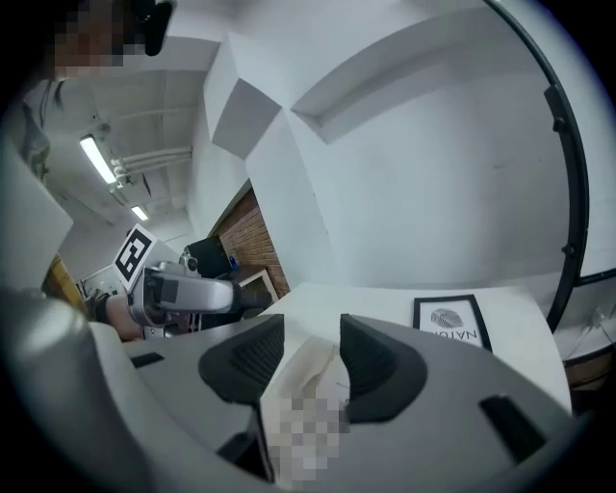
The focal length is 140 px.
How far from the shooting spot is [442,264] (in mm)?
433

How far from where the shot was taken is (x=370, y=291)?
1.471 ft

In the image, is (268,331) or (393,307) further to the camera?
(393,307)

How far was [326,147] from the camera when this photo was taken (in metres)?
0.576

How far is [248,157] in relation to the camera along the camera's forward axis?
0.666 m

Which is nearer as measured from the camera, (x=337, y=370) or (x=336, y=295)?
(x=337, y=370)

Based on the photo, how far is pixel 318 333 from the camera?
0.352 metres

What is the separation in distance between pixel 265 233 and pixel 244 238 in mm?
463

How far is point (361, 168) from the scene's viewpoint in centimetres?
52.1

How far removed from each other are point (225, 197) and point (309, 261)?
3.576ft

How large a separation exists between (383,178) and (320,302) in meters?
0.507

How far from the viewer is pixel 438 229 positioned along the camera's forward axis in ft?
1.354

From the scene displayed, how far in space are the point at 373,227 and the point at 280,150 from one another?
49.1 cm

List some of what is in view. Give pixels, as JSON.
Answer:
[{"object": "telephone", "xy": [308, 370]}]

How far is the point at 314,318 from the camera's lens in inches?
16.49

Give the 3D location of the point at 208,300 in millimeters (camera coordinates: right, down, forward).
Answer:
(-67, 38, 81)

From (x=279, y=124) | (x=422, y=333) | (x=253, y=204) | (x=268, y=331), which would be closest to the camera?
(x=422, y=333)

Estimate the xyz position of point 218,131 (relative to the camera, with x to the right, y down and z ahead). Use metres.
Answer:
(-0.434, -0.535, 0.528)
